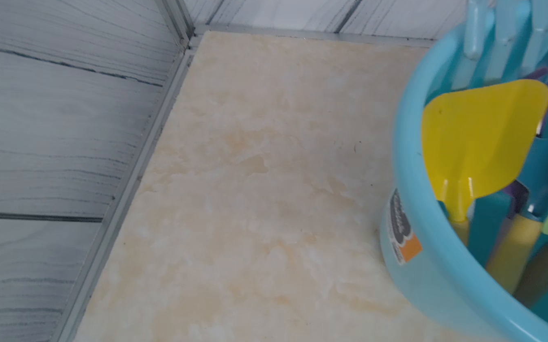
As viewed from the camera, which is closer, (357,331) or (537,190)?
(537,190)

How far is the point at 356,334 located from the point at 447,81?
8.84 inches

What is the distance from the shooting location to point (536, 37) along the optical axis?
0.561ft

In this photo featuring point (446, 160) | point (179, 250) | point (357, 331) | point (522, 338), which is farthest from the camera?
point (179, 250)

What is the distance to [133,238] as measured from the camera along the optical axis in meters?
0.333

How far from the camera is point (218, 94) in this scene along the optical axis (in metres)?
0.422

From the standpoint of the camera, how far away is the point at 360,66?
41.4 centimetres

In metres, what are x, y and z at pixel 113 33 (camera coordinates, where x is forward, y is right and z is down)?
(0.405, -0.224, -0.177)

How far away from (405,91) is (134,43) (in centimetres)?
41.8

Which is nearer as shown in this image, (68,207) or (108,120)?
(68,207)

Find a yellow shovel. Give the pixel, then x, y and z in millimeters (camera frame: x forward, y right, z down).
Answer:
[485,140], at (177, 137, -18)

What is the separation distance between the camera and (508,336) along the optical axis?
0.108 metres

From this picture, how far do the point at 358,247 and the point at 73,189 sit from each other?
14.41 inches

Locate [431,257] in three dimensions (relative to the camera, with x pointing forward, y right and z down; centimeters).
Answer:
(12.7, 7.6, 3.9)

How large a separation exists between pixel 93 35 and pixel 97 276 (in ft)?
0.953

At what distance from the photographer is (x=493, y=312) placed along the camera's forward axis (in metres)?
0.109

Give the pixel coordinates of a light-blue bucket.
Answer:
(426, 254)

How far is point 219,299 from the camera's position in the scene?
0.949ft

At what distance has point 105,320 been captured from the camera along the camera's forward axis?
0.960 ft
